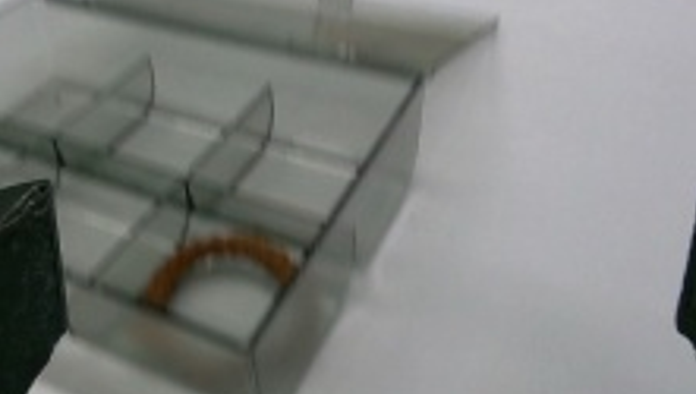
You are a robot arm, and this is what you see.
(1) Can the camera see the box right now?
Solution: yes
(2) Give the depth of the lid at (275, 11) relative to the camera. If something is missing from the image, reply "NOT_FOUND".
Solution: 362mm
